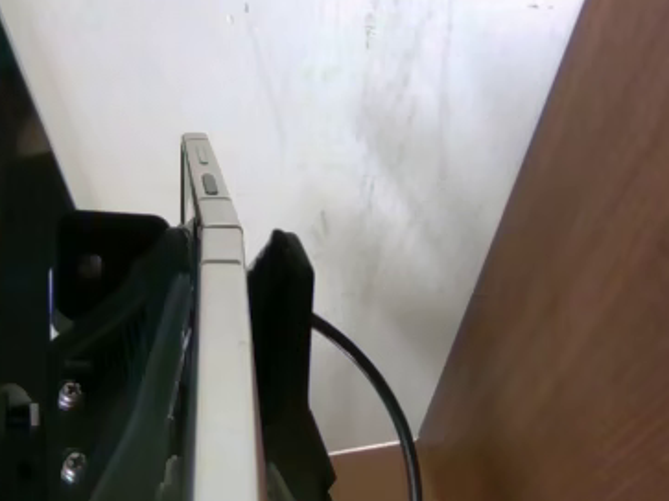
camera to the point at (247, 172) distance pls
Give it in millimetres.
Looks like 477 millimetres.
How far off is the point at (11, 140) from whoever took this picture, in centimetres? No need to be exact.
About 269 centimetres from the camera.
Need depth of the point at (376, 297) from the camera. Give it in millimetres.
That's 649 millimetres.
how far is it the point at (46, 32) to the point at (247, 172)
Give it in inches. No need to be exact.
That's roughly 7 inches.
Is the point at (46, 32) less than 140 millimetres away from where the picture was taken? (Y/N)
N.
